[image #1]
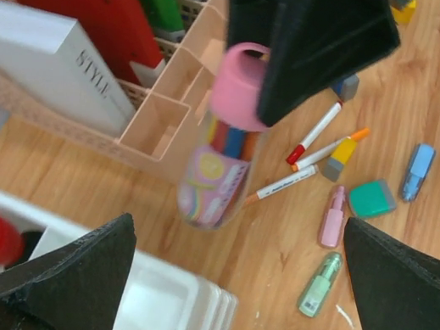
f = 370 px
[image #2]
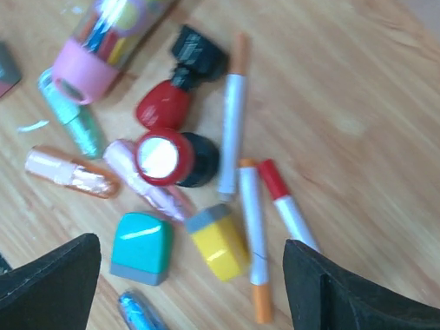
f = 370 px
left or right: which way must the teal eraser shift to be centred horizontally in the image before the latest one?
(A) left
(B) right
A
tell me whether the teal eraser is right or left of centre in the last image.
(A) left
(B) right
A
